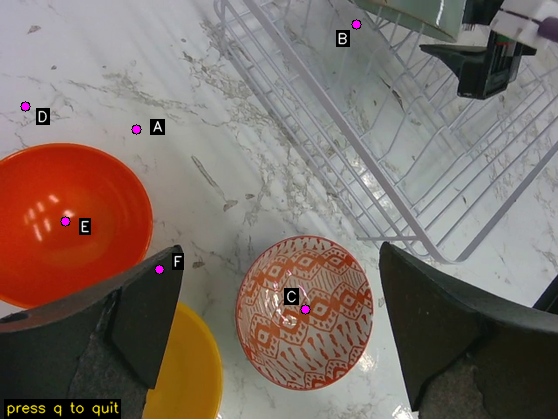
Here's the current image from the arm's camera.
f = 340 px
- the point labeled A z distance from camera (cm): 31
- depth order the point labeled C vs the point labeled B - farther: point labeled B
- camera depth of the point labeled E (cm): 25
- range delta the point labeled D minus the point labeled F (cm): 16
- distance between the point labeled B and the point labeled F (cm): 40
